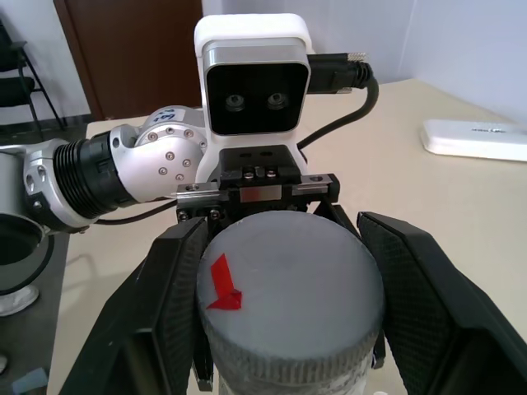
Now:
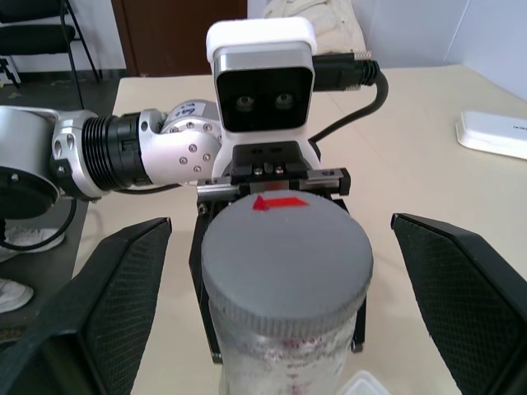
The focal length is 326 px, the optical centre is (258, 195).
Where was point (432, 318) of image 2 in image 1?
on the gripper
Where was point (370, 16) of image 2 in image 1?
[324, 43]
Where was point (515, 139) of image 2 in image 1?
[475, 141]
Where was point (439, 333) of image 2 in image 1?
on the gripper
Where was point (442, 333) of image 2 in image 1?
on the gripper
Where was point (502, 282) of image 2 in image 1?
on the gripper
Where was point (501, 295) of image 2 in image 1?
on the gripper
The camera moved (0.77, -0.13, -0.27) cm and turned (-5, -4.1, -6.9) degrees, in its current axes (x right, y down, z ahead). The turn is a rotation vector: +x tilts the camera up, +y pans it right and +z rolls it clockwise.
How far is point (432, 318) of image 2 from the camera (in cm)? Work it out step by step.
Match in image 1: it moves with the camera, so can't triangulate
Depth: about 8.1 cm
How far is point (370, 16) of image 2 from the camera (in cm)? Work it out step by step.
Match in image 1: (324, 43)
Lens distortion: small
Without the rotation = (324, 43) rotated by (5, 4.1, 6.9) degrees = (373, 15)
Parallax in x = 373 - 370 = 3 px, too small to triangulate
Depth: about 101.2 cm
